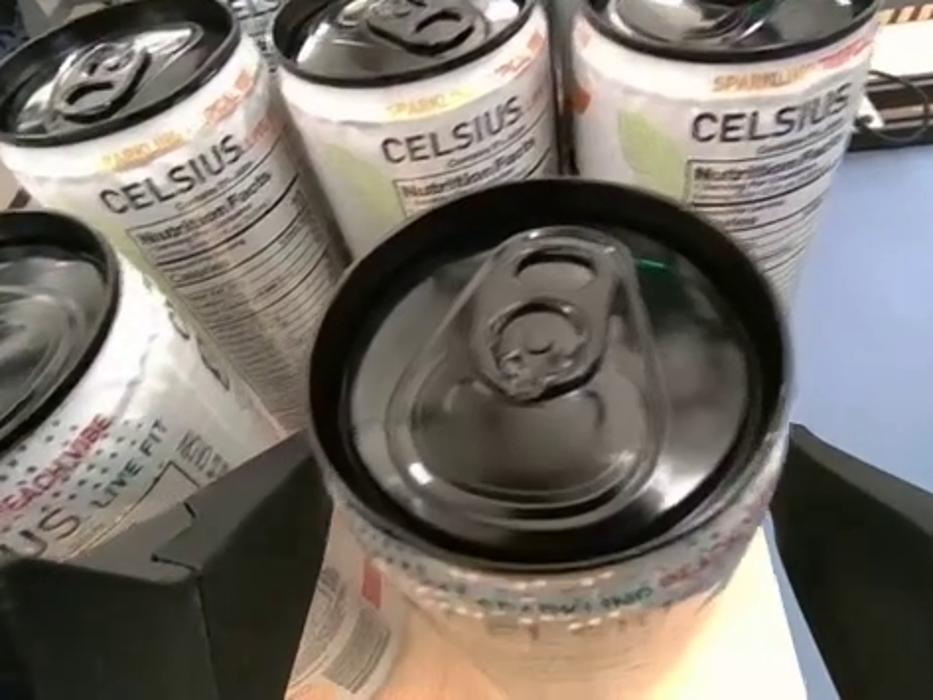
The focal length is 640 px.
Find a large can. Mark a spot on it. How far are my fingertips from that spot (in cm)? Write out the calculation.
Where the fingertips would meet: at (558, 458), depth ~ 10.9 cm
Large can: at (549, 363), depth ~ 8.4 cm
Ahead = object depth - fingertip depth = 8.4 - 10.9 = -2.5 cm
Right of the fingertips ~ -0.4 cm
Down from the fingertips ~ -1.7 cm
Straight-line distance = sqrt(ahead**2 + right**2 + down**2) = sqrt((-2.5)**2 + (-0.4)**2 + (-1.7)**2) = 3.0 cm
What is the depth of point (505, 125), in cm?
12.3
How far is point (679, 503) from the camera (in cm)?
7.7
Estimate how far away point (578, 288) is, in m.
0.091
